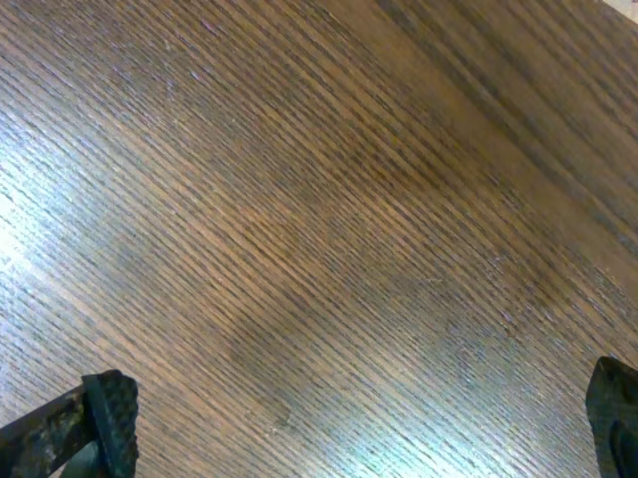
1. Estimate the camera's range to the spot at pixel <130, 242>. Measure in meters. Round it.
0.12 m
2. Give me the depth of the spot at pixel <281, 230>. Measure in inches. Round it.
4 in
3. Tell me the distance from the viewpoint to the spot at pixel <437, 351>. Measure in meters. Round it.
0.11 m
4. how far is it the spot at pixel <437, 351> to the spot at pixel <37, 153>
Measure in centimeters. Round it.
12 cm
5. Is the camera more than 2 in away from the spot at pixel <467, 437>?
yes
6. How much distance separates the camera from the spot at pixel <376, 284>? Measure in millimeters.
112 mm
